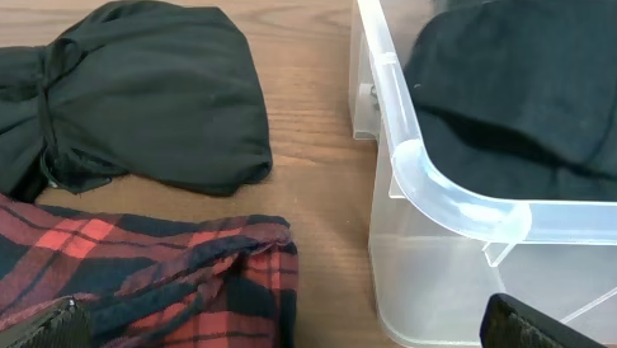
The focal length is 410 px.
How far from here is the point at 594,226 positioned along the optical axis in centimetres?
12.2

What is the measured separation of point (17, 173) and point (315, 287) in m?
0.203

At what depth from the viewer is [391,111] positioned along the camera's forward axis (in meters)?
0.151

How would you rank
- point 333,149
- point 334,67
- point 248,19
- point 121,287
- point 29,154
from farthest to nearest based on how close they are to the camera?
point 248,19
point 334,67
point 333,149
point 29,154
point 121,287

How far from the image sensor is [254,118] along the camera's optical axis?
302 millimetres

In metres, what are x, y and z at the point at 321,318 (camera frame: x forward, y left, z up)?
(0.234, -0.007, -0.081)

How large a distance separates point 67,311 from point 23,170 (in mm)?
213

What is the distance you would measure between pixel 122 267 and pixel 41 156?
0.382 ft

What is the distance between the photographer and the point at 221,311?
0.193 metres

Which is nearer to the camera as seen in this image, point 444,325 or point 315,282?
point 444,325

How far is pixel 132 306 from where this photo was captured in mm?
182

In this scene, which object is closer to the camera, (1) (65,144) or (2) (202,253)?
(2) (202,253)

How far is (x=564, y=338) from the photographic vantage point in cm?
7.3

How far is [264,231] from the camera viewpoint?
22.3cm

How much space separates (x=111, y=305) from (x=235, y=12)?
1.341 ft

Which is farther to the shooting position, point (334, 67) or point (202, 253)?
point (334, 67)

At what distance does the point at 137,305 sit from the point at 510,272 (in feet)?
0.515

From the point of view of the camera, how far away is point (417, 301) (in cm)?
19.1

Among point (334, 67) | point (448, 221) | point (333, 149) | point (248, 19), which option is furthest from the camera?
point (248, 19)

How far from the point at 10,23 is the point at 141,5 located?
0.196 metres

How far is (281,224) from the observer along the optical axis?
23.0 cm

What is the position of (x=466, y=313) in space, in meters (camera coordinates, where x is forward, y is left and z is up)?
(0.194, -0.072, -0.064)

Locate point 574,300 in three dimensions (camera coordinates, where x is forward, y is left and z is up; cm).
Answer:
(17.7, -10.9, -5.2)
